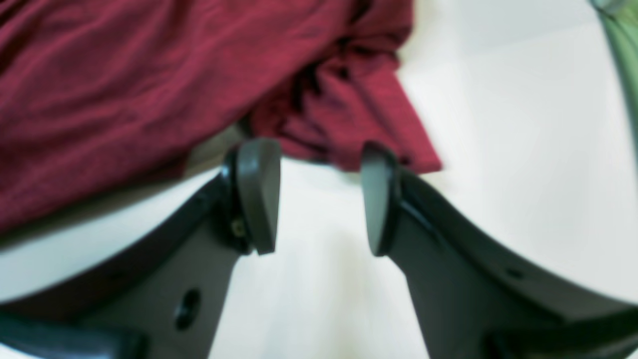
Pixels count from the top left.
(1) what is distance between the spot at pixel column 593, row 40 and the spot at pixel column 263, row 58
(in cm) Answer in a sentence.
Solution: The estimated distance from the spot at pixel column 263, row 58 to the spot at pixel column 593, row 40 is 29.2 cm.
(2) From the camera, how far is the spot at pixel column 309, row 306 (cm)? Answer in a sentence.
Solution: The estimated depth of the spot at pixel column 309, row 306 from the camera is 15.4 cm.
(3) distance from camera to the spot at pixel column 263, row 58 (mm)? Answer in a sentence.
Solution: The estimated depth of the spot at pixel column 263, row 58 from the camera is 181 mm.
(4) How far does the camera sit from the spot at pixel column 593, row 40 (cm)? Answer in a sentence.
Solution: The range from the camera to the spot at pixel column 593, row 40 is 24.0 cm.
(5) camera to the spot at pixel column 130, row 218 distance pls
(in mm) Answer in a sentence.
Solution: The spot at pixel column 130, row 218 is at a depth of 151 mm.
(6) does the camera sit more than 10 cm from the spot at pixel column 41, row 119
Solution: Yes
